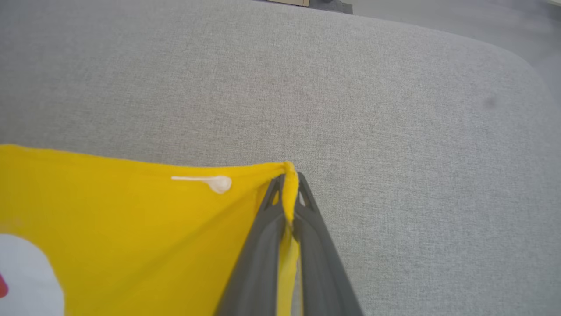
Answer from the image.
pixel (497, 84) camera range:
238 millimetres
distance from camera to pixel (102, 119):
181 millimetres
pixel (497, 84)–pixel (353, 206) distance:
234 millimetres
